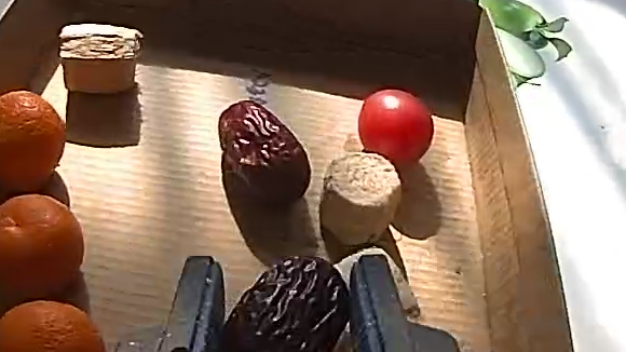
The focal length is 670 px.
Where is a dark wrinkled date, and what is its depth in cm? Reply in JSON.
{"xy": [263, 157], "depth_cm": 23.0}
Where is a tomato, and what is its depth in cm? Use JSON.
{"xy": [395, 127], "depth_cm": 25.0}
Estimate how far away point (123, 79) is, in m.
0.262
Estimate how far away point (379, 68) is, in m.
0.309
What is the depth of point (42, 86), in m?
0.269
